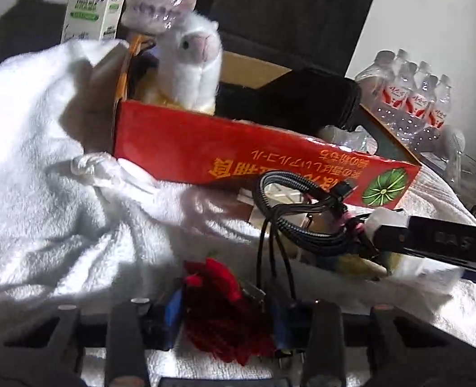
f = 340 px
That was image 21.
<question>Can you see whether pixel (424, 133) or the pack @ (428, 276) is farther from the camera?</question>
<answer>pixel (424, 133)</answer>
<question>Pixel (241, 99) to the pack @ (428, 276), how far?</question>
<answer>0.310 meters</answer>
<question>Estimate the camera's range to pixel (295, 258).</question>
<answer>0.221 meters</answer>
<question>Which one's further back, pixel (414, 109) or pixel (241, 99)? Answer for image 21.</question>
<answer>pixel (414, 109)</answer>
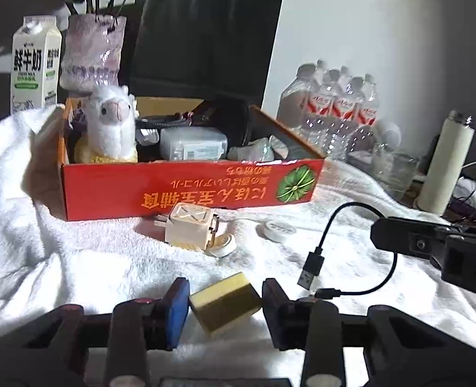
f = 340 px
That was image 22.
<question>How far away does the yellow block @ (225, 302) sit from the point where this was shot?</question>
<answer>0.139 meters</answer>
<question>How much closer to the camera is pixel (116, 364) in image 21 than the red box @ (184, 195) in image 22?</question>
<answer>0.303 meters</answer>
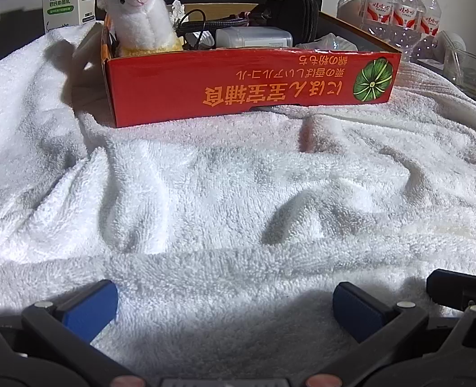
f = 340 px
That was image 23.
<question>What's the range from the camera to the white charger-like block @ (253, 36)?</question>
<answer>0.369 meters</answer>
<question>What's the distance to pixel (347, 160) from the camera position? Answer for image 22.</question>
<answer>0.610 meters</answer>
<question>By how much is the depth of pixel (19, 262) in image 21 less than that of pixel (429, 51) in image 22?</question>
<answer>0.562 meters</answer>
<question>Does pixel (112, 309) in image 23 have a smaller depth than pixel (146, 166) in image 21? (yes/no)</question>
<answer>yes</answer>
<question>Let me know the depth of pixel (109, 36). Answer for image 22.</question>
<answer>0.518 meters</answer>
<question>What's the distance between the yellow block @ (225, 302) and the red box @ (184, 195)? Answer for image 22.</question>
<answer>0.238 meters</answer>
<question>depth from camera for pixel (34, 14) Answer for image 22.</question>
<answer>0.559 meters</answer>
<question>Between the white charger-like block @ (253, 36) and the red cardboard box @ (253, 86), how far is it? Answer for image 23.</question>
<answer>0.107 meters</answer>
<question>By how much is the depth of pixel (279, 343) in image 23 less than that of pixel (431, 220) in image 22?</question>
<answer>0.296 meters</answer>
